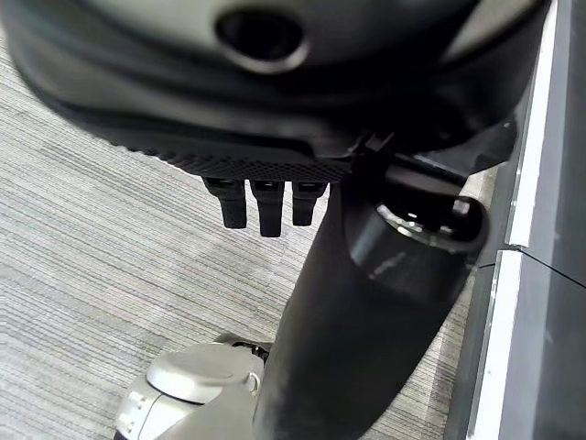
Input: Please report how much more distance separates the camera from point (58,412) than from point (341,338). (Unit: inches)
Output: approx. 14.3 inches
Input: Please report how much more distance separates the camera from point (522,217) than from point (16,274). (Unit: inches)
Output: approx. 5.3 inches
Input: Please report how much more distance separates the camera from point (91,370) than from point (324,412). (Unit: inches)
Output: approx. 14.9 inches
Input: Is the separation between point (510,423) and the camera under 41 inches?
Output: yes
